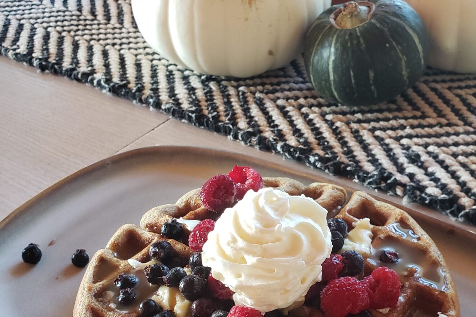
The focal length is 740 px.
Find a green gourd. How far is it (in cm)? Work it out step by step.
Location: (365, 50)
Opposite edges: (307, 72), (425, 30)
Apparent span = √((425 − 307)² + (72 − 30)²) = 125 px
Actual span ≈ 8.8 cm
Distance = focal length × actual span / apparent span = 740 × 8.8 / 125 = 52.1 cm
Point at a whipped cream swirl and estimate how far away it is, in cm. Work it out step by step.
Location: (269, 248)
Opposite edges: (220, 280), (324, 211)
Apparent span = √((324 − 220)² + (280 − 211)²) = 125 px
Actual span ≈ 5.8 cm
Distance = focal length × actual span / apparent span = 740 × 5.8 / 125 = 34.3 cm
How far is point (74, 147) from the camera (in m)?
0.521
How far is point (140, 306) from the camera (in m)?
0.365
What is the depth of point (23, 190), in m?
0.472
